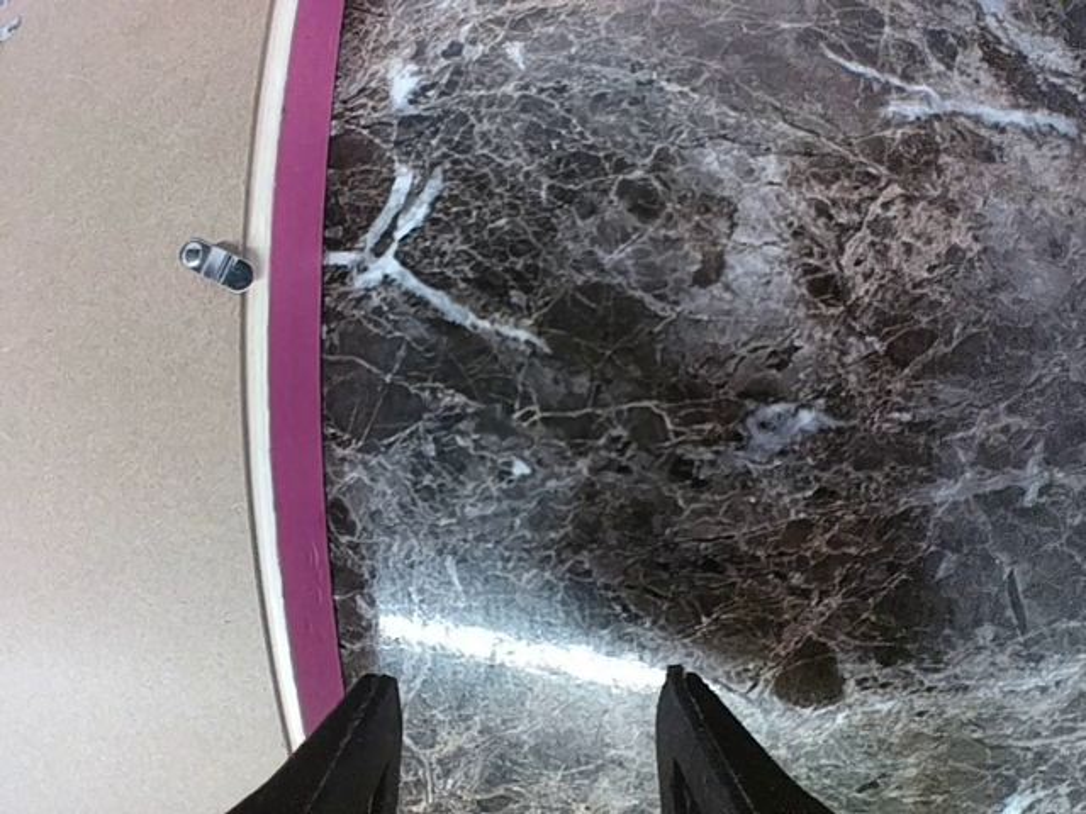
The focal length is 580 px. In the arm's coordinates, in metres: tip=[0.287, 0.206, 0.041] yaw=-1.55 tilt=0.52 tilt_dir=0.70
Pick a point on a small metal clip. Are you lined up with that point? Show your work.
Small metal clip: pixel (216, 263)
Where the gripper would land: (578, 633)
Offset right in the picture: about -0.075 m
Offset up in the picture: about 0.084 m
Picture right, in the arm's axes = (cos(yaw), sin(yaw)) = (cos(-1.55), sin(-1.55)) = (0.021, -1.000)
Picture up, in the arm's axes = (-sin(yaw), cos(yaw)) = (1.000, 0.021)
Move = offset right * picture right + offset up * picture up = -0.075 * (0.021, -1.000) + 0.084 * (1.000, 0.021) = (0.082, 0.077) m
New position = tip + move = (0.287, 0.206) + (0.082, 0.077) = (0.369, 0.283) m
Distance to move = sqrt(0.082^2 + 0.077^2) = 0.112 m
Lined up (within 0.02 m)? 0.112 >= 0.02, so no
